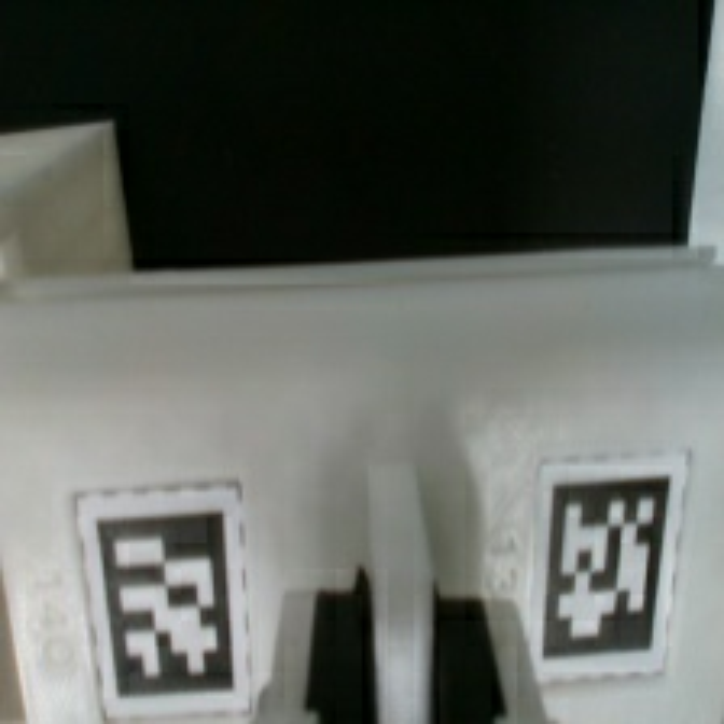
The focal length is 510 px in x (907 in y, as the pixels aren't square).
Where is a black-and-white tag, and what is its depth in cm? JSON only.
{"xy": [163, 567], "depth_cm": 8.2}
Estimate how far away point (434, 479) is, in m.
0.08
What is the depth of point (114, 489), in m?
0.08
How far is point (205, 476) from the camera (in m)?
0.08
